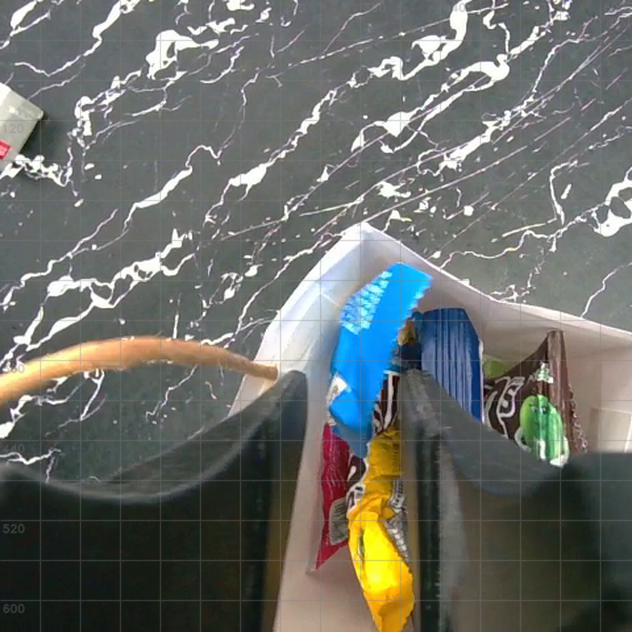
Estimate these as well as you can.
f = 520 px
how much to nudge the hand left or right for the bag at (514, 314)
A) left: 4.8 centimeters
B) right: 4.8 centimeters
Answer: B
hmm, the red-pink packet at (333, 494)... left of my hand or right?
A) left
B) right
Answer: A
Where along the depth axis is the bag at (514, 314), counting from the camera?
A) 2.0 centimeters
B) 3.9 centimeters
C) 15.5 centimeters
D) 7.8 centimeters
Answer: C
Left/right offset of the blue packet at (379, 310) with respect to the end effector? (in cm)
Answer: right: 0.7 centimeters
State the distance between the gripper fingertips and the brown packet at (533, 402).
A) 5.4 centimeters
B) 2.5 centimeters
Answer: A
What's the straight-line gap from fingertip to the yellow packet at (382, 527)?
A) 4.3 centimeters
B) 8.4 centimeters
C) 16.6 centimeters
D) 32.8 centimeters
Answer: B
